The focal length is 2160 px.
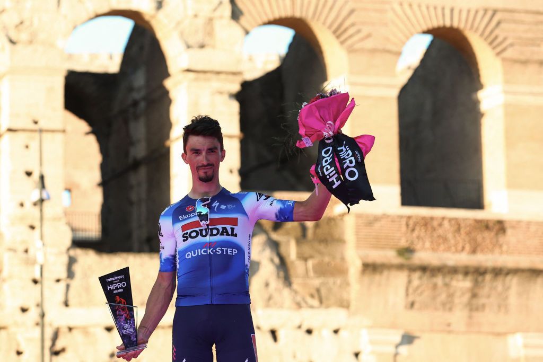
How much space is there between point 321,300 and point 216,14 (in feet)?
14.9

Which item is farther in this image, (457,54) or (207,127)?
(457,54)

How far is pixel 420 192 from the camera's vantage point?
3722 centimetres

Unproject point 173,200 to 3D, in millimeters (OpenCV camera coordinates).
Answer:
(-1466, 284, 32250)

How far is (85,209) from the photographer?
186ft

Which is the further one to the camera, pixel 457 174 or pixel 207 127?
pixel 457 174

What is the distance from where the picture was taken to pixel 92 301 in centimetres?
3003

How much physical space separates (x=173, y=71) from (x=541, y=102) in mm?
6258

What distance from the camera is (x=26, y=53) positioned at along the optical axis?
1209 inches

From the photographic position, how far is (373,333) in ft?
104

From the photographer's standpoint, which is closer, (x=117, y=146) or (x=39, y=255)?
(x=39, y=255)

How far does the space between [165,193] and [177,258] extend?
2275 cm

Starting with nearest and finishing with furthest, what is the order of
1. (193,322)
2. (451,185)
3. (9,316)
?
(193,322), (9,316), (451,185)

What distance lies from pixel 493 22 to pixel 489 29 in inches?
5.5

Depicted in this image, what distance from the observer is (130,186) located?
3719cm

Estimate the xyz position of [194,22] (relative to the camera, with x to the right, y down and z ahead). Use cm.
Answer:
(-114, -235, 3214)

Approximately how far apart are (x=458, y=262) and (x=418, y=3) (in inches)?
167

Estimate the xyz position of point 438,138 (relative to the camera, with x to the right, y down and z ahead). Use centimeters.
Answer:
(289, -73, 3744)

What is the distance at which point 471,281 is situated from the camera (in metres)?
33.1

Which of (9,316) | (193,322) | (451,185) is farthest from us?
(451,185)

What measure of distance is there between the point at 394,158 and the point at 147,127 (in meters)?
5.07

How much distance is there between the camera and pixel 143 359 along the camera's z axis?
98.9 ft

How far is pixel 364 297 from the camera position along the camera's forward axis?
105 ft
